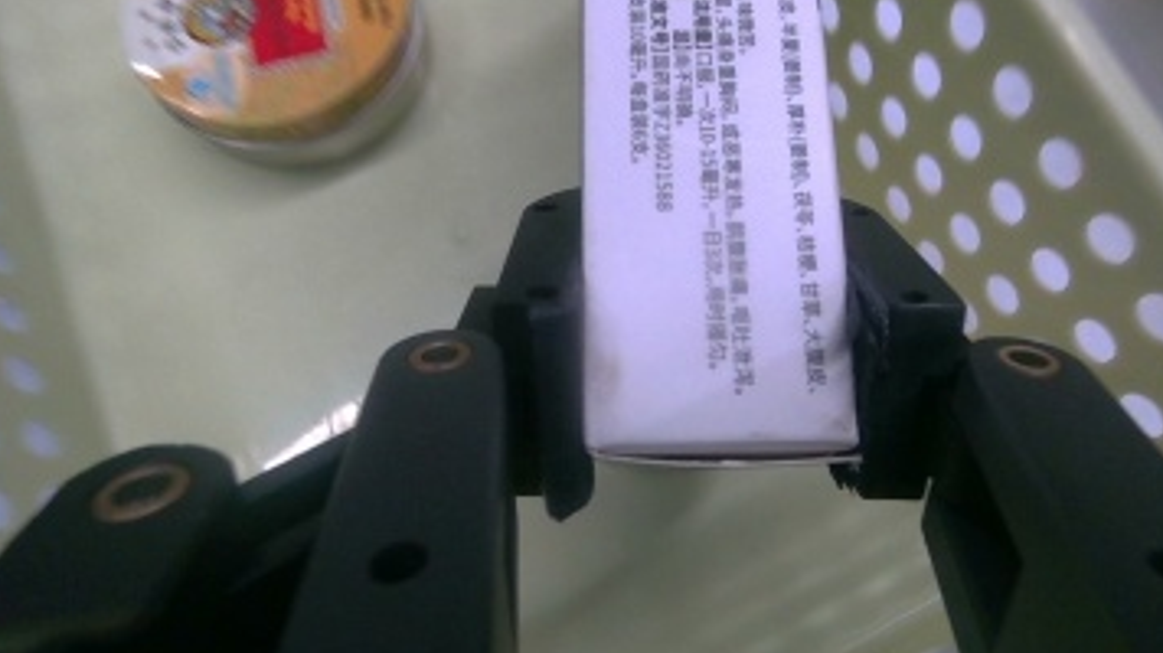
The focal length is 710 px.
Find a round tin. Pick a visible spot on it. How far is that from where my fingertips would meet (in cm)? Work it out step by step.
Where the fingertips would meet: at (678, 286), depth: about 10.8 cm
Round tin: at (272, 31), depth: about 16.9 cm
Forward = object depth - fingertip depth = 16.9 - 10.8 = 6.1 cm
Right of the fingertips: about -9.5 cm
Down from the fingertips: about -6.4 cm
Total distance = sqrt(forward^2 + right^2 + down^2) = sqrt(6.1^2 + (-9.5)^2 + (-6.4)^2) = 13.0 cm
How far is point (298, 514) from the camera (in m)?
0.071
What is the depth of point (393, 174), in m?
0.186
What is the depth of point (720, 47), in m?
0.100
